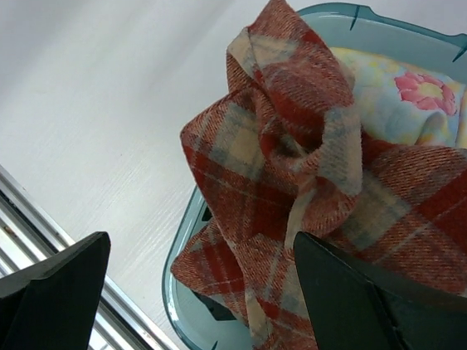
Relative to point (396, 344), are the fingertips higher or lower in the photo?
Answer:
higher
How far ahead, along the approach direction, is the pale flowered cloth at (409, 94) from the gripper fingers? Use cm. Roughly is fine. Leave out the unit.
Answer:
13
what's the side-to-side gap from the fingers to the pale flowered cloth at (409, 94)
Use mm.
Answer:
right: 154
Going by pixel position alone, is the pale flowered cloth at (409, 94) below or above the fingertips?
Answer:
above
